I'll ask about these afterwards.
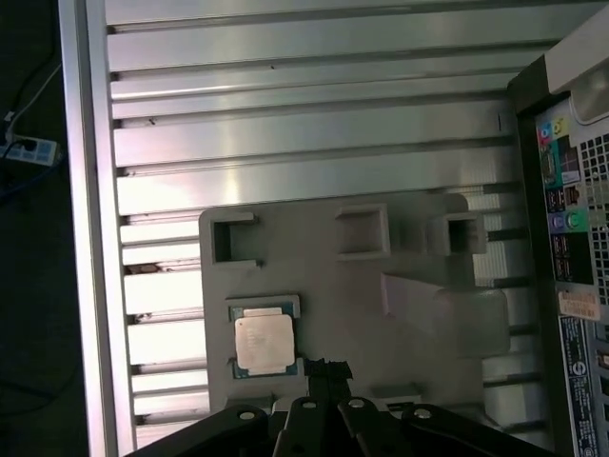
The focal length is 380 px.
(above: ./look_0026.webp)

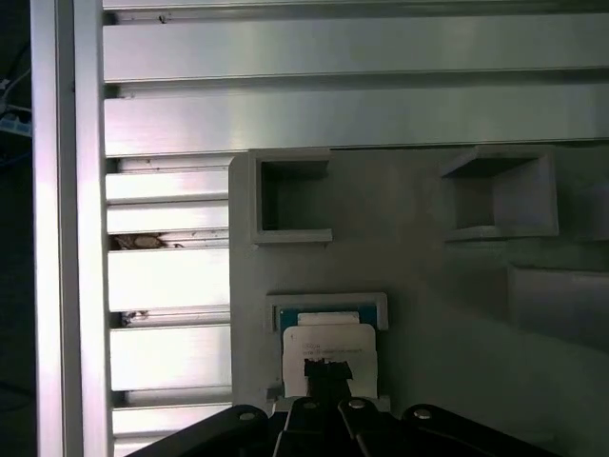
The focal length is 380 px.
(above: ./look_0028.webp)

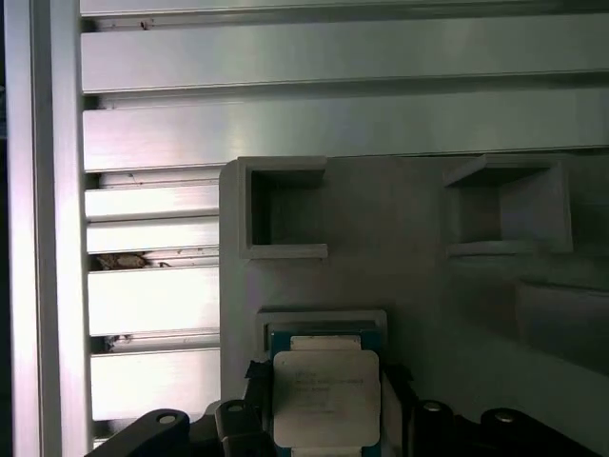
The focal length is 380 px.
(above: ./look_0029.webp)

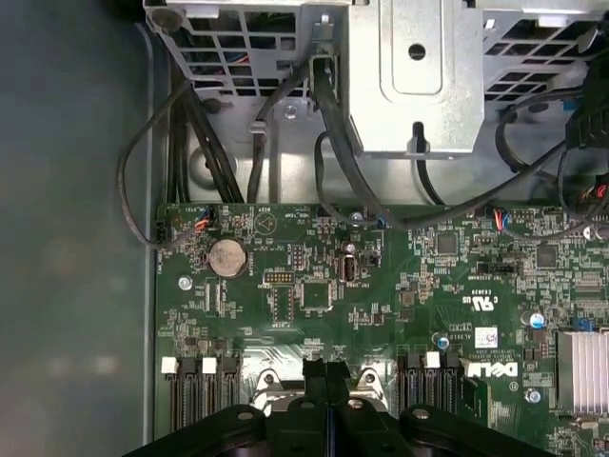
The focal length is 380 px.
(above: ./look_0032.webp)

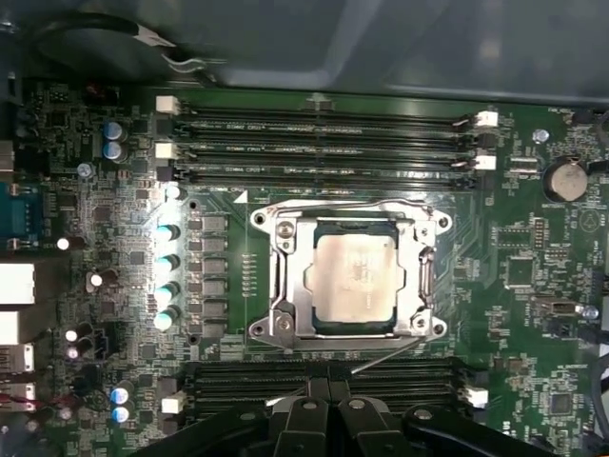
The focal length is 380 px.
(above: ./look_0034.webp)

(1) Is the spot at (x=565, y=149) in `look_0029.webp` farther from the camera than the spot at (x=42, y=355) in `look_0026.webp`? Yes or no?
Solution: no
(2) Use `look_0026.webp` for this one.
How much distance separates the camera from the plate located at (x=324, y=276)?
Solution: around 29.9 cm
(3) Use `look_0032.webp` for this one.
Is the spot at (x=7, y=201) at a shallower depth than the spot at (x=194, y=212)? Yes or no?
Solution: yes
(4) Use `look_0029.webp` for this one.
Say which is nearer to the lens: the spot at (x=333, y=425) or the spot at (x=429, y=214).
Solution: the spot at (x=333, y=425)
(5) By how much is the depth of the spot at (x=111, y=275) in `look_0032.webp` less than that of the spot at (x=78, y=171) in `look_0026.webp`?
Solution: 13.9 cm
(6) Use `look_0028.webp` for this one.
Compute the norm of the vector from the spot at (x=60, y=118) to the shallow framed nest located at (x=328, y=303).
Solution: around 16.9 cm
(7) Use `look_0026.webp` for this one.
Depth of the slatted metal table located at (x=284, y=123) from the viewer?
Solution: around 30.9 cm
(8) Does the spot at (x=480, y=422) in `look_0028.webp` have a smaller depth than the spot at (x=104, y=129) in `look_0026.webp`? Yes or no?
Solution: yes
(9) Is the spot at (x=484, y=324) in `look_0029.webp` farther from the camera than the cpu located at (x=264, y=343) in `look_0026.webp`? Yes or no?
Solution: no
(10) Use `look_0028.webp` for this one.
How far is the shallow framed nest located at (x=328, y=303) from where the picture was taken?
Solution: around 17.7 cm
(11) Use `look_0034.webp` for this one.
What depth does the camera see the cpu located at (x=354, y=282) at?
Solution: around 18.7 cm
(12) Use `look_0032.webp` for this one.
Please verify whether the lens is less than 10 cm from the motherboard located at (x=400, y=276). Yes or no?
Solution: no
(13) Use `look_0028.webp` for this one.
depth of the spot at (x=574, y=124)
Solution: around 20.2 cm
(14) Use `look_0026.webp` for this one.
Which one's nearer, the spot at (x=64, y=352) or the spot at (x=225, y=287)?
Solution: the spot at (x=225, y=287)
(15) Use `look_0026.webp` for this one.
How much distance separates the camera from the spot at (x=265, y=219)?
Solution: around 30.0 cm
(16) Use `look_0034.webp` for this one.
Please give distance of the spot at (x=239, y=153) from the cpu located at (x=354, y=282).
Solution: around 8.4 cm
